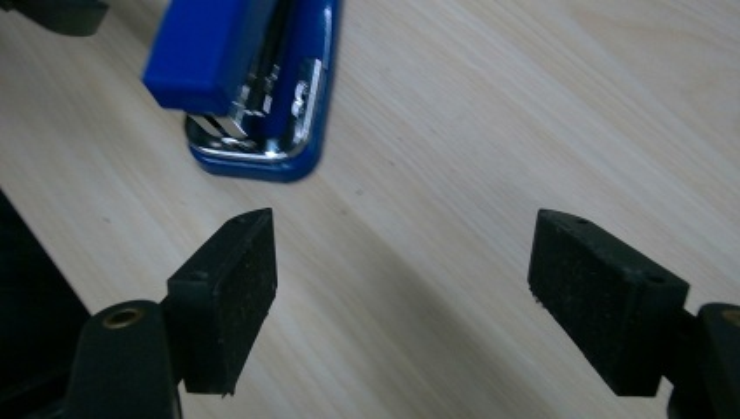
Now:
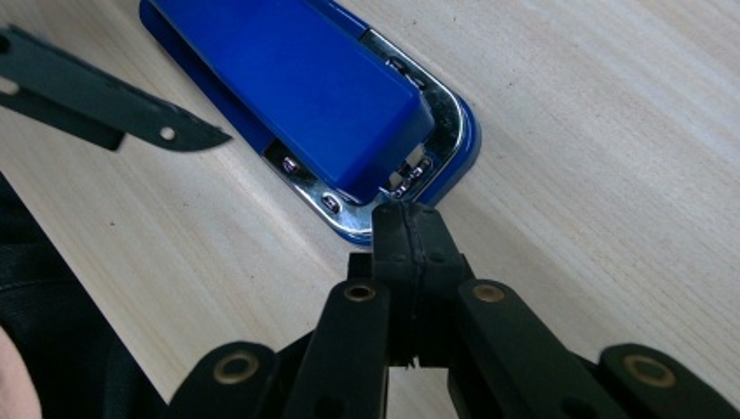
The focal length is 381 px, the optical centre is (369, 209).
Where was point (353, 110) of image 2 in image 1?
moved
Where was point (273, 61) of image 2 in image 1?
moved
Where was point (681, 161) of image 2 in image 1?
[576, 174]
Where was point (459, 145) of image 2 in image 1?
moved
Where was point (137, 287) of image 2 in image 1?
[125, 278]
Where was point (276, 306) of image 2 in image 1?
hidden
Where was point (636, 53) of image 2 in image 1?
[542, 100]
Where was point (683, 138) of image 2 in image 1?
[576, 159]
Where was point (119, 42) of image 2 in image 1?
[131, 66]
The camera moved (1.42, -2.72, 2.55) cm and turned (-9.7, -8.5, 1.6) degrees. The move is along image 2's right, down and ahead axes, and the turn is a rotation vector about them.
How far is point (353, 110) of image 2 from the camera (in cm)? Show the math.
In image 1: it moved, so can't triangulate
Depth ≈ 6.9 cm
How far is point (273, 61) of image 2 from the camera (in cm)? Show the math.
In image 1: it moved, so can't triangulate
Depth ≈ 7.5 cm
